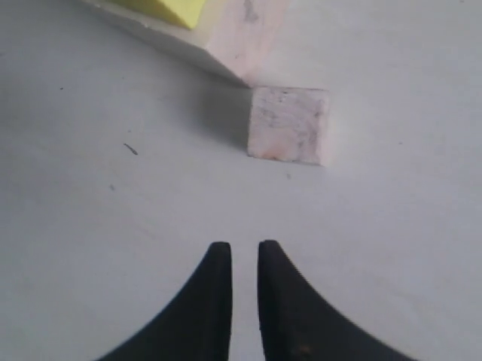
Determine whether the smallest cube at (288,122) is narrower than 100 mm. yep
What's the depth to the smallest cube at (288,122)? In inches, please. 7.7 in
